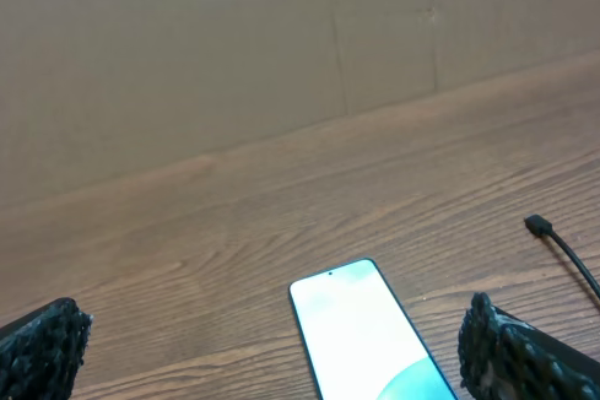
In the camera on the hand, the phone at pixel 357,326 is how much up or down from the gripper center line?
Moving 14.5 cm down aligns it.
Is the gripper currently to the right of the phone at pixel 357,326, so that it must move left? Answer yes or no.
No
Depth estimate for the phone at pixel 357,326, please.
28.1 cm, roughly.
